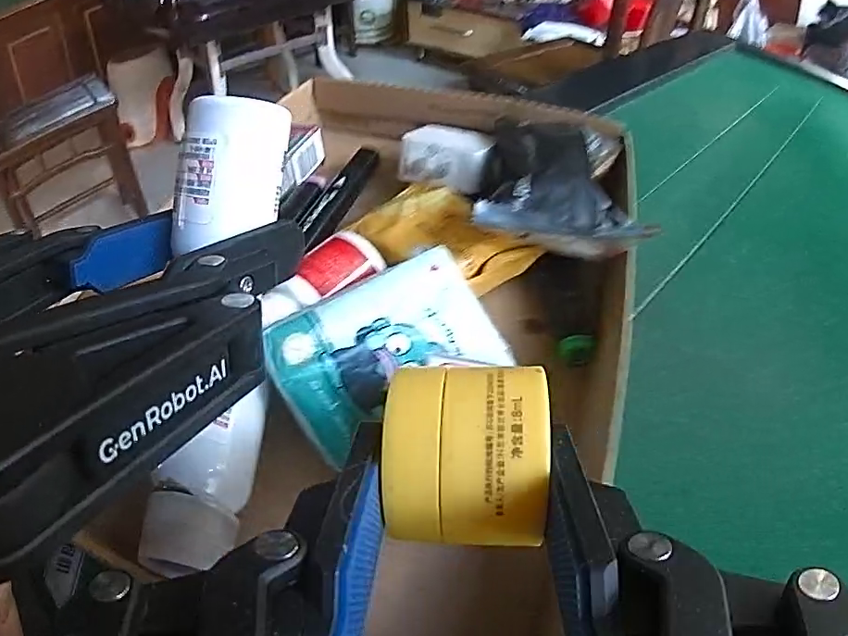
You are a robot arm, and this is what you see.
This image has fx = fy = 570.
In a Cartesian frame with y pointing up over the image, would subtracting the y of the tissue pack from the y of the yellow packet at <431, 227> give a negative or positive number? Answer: Positive
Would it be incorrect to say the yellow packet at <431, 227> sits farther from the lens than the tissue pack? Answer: No
